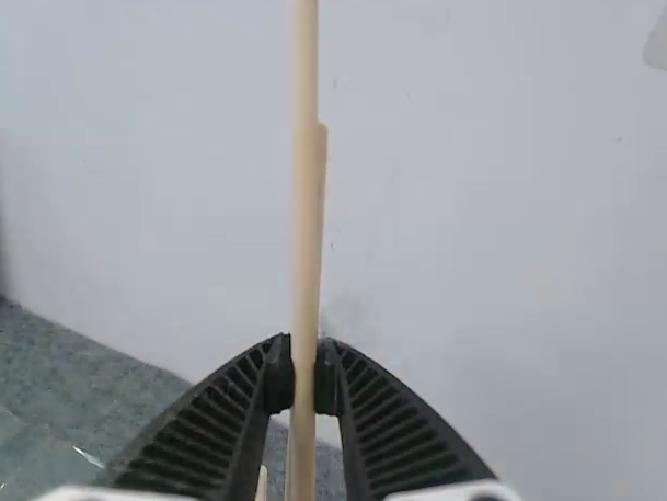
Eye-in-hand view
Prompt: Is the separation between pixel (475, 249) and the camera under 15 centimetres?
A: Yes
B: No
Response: B

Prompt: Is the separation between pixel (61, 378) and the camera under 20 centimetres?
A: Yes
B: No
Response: B

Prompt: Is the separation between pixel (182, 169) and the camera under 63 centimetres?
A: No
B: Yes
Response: B

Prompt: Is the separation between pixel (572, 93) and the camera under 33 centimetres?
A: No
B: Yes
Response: B

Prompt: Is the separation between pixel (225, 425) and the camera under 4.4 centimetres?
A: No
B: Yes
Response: A

